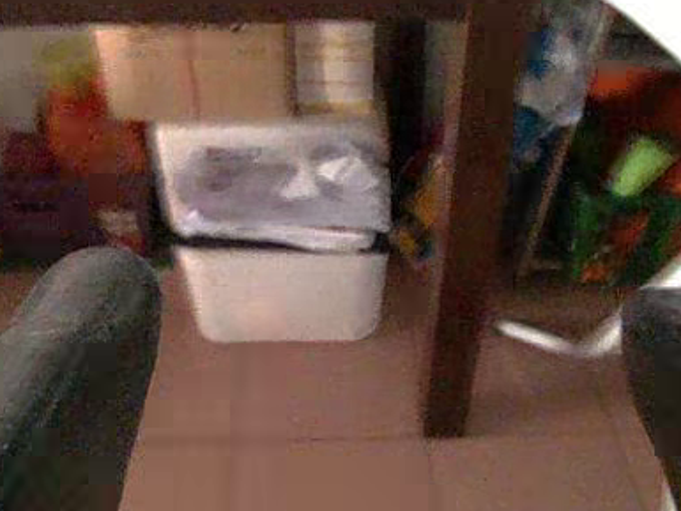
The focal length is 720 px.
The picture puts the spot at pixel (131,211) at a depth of 127.6 cm.
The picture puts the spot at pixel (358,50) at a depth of 114.7 cm.
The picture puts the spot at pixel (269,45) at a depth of 110.7 cm.
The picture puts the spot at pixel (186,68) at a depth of 111.6 cm.
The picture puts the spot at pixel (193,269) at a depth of 106.5 cm.
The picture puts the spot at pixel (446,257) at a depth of 82.2 cm.
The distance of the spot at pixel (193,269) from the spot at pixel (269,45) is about 36.5 cm.
